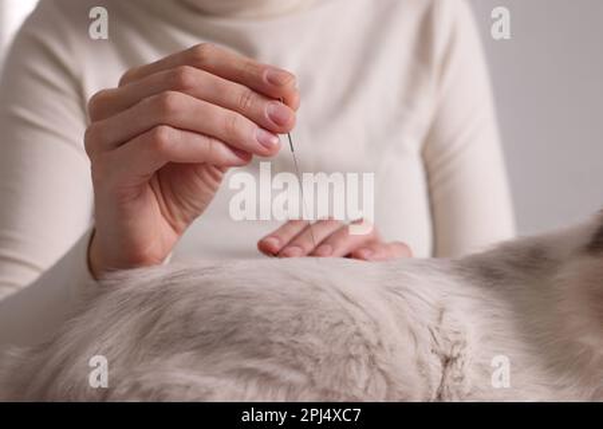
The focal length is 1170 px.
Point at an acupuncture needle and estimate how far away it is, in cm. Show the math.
Location: (300, 184)
Edges: (282, 98), (315, 248)
Apparent size = √((315 - 282)² + (248 - 98)²) = 154 px
Physical size ≈ 6.3 cm
Depth = focal length × physical size / apparent size = 1170 × 6.3 / 154 = 47.9 cm
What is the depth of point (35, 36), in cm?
50.5
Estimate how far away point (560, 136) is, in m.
0.518
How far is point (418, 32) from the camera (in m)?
0.536
